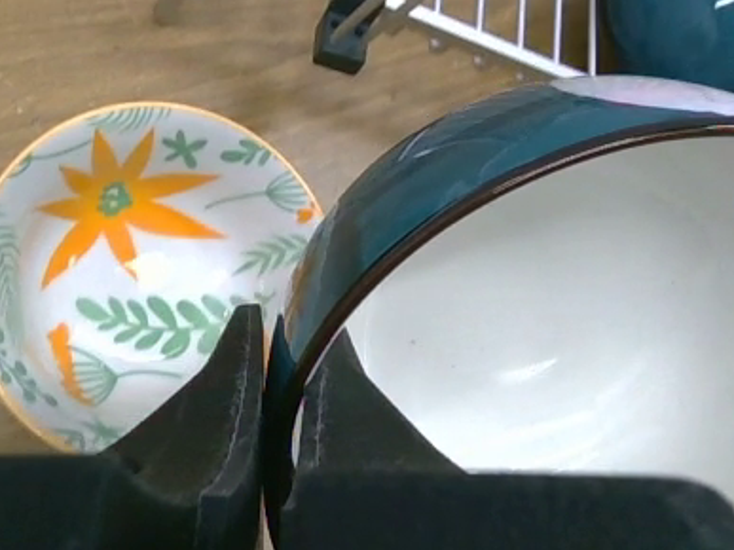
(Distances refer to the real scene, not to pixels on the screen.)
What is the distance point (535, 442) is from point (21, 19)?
0.254m

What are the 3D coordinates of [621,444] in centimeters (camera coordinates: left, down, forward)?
(-5.5, 3.7, 16.8)

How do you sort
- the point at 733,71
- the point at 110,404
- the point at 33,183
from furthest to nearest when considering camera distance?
1. the point at 733,71
2. the point at 110,404
3. the point at 33,183

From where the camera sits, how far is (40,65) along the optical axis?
288 mm

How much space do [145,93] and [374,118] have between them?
11.1 centimetres

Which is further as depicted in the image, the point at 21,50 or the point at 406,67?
the point at 406,67

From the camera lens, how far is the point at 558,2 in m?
0.427

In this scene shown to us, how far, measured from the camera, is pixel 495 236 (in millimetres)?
157

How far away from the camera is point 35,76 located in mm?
286

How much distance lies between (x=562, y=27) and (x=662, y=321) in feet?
1.010

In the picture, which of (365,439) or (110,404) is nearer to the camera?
(365,439)

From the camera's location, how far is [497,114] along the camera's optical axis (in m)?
0.114

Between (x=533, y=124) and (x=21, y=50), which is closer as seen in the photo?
(x=533, y=124)

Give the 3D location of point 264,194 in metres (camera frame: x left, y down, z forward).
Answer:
(0.037, -0.029, 0.268)

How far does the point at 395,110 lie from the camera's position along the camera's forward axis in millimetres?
365

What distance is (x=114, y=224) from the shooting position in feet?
0.888

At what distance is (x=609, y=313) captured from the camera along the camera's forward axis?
6.53 inches

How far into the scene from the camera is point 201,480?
68 millimetres

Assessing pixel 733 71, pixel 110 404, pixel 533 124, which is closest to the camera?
pixel 533 124

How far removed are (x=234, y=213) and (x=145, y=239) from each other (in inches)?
1.38

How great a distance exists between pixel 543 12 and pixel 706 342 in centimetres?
31.0

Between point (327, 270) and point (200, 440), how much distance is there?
0.117 ft

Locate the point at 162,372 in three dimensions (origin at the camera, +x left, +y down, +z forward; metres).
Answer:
(0.076, 0.036, 0.272)
